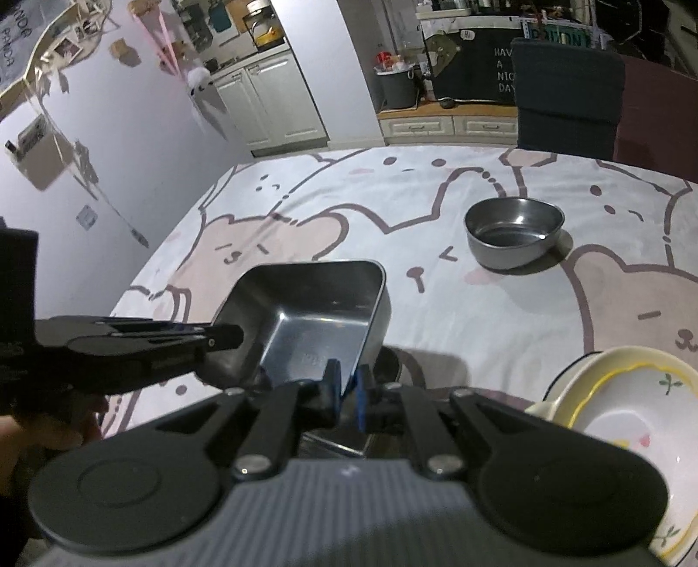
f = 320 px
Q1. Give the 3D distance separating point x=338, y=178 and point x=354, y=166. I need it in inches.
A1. 1.5 in.

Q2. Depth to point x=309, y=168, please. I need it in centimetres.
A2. 60.6 cm.

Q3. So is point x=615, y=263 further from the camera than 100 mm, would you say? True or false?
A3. True.

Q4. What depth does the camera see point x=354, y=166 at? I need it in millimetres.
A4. 553 mm.

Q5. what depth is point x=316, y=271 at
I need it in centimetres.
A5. 21.5 cm.

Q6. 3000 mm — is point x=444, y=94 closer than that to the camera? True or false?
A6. True.

